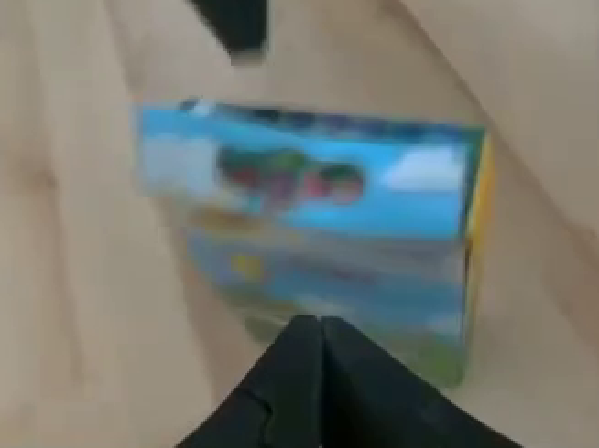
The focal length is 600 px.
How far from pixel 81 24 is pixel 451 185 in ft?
0.93

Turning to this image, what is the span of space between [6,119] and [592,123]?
0.28 m

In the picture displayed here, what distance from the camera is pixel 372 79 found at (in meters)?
0.27

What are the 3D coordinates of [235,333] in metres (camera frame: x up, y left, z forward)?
(-0.041, 0.024, 0.217)

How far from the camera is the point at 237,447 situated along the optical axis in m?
0.06

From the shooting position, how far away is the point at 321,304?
163 mm

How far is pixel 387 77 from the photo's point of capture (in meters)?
0.27

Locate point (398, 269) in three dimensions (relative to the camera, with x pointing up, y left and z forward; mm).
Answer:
(-11, -23, 140)

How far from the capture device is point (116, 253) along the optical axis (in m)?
0.25

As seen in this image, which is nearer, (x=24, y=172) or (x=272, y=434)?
(x=272, y=434)

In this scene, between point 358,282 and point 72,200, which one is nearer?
point 358,282

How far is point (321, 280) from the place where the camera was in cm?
15.2

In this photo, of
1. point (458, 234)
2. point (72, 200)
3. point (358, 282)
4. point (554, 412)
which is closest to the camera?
point (458, 234)

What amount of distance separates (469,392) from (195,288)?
107 millimetres

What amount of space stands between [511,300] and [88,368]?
15.6 centimetres

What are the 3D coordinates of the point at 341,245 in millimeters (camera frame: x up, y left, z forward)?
(-5, -9, 136)

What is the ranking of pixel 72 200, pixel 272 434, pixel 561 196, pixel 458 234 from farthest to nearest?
1. pixel 72 200
2. pixel 561 196
3. pixel 458 234
4. pixel 272 434

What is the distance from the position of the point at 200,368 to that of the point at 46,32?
234mm

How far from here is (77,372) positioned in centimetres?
22.2

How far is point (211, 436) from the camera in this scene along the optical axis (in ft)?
0.20

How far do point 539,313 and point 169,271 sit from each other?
0.14 meters

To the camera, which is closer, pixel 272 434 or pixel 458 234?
pixel 272 434

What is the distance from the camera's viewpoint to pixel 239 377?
0.21 meters
